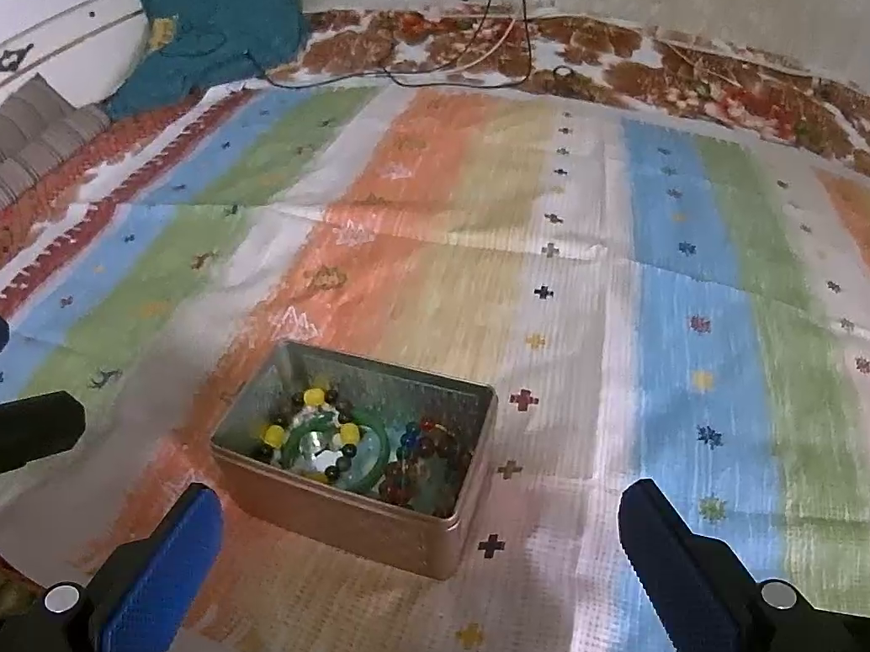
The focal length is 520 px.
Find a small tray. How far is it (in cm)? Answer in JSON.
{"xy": [423, 544], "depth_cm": 24.7}
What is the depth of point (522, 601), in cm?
25.5
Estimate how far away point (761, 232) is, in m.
0.51
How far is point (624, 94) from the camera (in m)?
0.76
